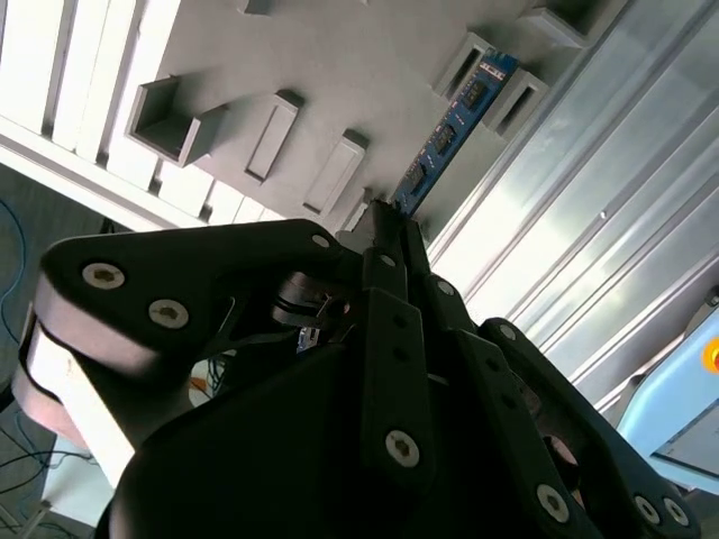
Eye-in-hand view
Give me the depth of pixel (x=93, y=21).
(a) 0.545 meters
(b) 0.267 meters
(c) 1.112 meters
(b)
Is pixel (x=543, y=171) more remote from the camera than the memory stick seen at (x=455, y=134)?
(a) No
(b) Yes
(b)
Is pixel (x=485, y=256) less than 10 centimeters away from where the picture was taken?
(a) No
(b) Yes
(a)
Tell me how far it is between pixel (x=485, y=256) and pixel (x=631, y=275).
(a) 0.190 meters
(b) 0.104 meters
(b)
